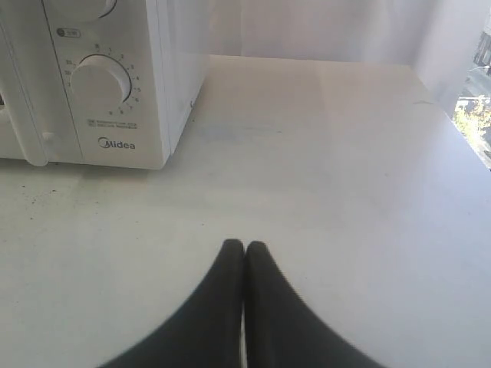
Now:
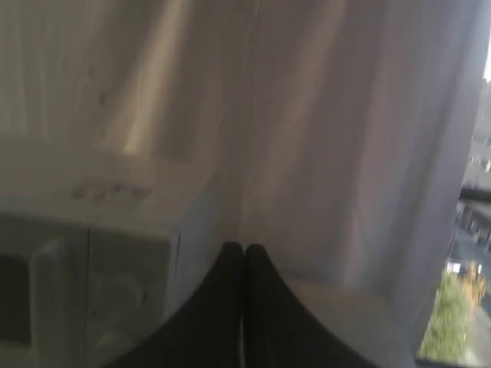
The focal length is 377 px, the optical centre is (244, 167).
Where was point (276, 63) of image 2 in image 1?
out of view
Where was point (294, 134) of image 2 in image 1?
out of view
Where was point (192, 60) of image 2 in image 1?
out of view
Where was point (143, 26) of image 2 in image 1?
out of view
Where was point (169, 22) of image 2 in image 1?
out of view
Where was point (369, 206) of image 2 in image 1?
out of view
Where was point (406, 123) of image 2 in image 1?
out of view
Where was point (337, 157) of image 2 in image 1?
out of view
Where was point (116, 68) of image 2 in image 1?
out of view
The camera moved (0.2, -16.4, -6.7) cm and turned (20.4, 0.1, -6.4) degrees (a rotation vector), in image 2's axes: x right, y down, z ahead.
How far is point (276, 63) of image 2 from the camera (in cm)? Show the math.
Match in image 1: out of view, so can't triangulate
Depth by eye ~ 56.7 cm
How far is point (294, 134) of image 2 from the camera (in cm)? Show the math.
Match in image 1: out of view, so can't triangulate
Depth by eye ~ 60.2 cm
